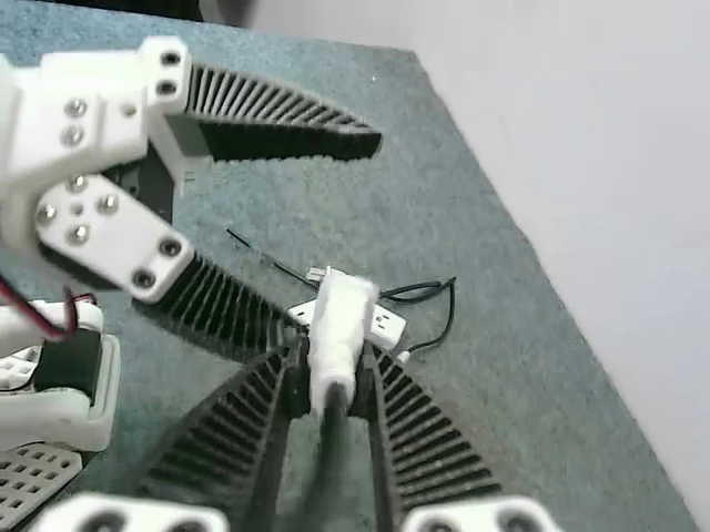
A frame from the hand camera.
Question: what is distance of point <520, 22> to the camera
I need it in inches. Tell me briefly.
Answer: 24.3 inches or so.

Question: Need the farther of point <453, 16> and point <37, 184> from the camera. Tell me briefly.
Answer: Looks like point <453, 16>.

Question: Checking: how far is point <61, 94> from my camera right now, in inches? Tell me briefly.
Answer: 5.1 inches, roughly.

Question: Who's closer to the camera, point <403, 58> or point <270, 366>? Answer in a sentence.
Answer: It looks like point <270, 366> is nearer.

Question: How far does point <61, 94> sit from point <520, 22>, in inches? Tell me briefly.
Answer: Looks like 24.1 inches.

